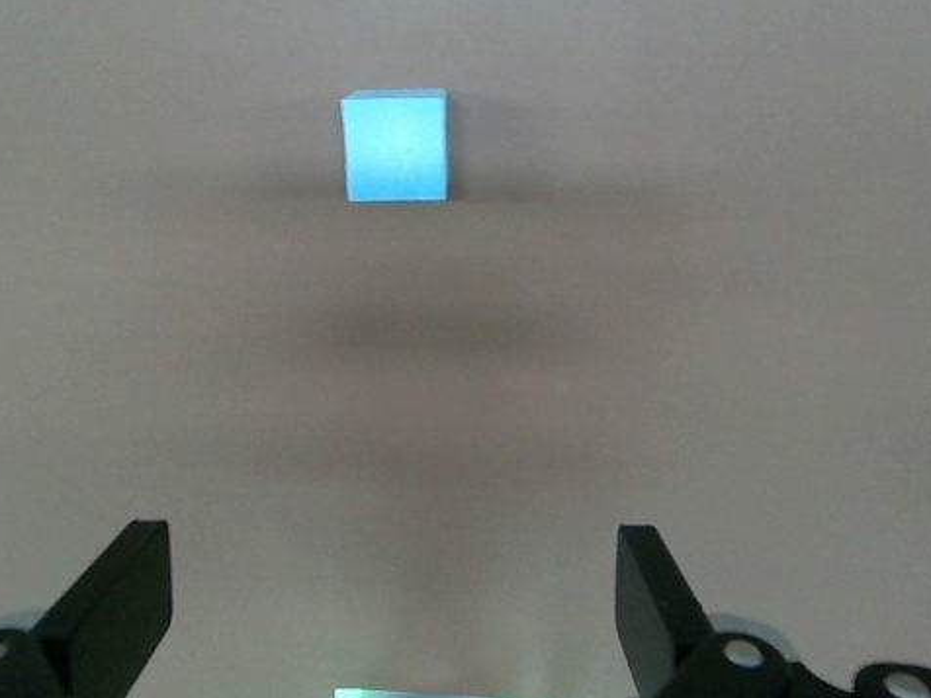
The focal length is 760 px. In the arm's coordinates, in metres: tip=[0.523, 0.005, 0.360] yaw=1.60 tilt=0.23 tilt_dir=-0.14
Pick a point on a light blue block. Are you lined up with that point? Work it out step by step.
Light blue block: pixel (396, 147)
Spot straight below the gripper: (446, 196)
Gap right in the image ~ -0.029 m
Gap up in the image ~ 0.031 m
Image right, in the arm's axes = (cos(yaw), sin(yaw)) = (cos(1.60), sin(1.60)) = (-0.029, 1.000)
Image up, in the arm's axes = (-sin(yaw), cos(yaw)) = (-1.000, -0.029)
Move = gap right * image right + gap up * image up = -0.029 * (-0.029, 1.000) + 0.031 * (-1.000, -0.029) = (-0.030, -0.030) m
New position = tip + move = (0.523, 0.005) + (-0.030, -0.030) = (0.493, -0.025) m
Distance to move = sqrt((-0.030)**2 + (-0.030)**2) = 0.042 m
Lined up (within 0.02 m)? 0.042 >= 0.02, so no
